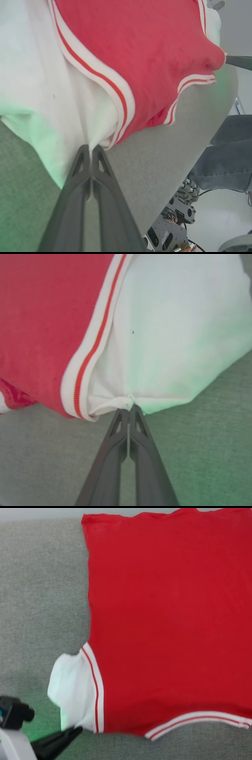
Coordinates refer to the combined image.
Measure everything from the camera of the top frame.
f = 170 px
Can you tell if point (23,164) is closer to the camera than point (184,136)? yep
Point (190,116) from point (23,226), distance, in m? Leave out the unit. 0.256
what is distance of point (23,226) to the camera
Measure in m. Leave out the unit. 0.092
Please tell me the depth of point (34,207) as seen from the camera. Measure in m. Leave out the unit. 0.098
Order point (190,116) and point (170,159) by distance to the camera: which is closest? point (170,159)
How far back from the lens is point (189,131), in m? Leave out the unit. 0.272
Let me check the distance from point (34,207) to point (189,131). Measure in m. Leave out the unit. 0.234
